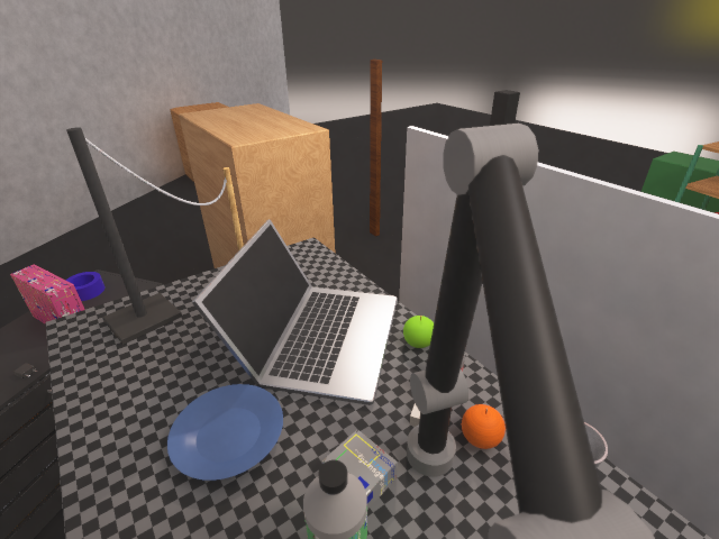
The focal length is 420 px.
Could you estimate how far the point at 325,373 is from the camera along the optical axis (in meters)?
0.753

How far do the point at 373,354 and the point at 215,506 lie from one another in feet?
1.169

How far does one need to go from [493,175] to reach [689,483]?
0.982 meters

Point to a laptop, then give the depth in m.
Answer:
[297,325], 0.869 m

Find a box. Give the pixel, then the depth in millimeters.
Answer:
(366,464), 574 millimeters

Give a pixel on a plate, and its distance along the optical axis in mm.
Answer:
(225, 431), 662 mm

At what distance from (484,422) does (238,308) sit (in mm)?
447

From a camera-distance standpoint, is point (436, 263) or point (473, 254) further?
point (436, 263)

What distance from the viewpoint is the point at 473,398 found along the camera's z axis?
0.718 metres

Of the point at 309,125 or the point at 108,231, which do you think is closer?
the point at 108,231

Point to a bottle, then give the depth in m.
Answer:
(335, 504), 0.429 m

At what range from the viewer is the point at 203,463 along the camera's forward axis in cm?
61.3

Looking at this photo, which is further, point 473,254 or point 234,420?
point 234,420

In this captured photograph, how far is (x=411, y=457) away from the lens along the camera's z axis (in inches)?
23.60

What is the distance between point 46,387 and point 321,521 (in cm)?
107.5

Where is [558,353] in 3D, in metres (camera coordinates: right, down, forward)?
(0.114, 0.048, 0.240)

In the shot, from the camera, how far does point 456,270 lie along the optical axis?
40.8 cm

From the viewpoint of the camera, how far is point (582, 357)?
1011 mm

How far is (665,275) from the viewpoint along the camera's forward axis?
80.0 cm

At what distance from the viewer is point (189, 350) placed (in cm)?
82.6

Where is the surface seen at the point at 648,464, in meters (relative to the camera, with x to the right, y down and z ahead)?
(0.659, 0.444, 0.954)
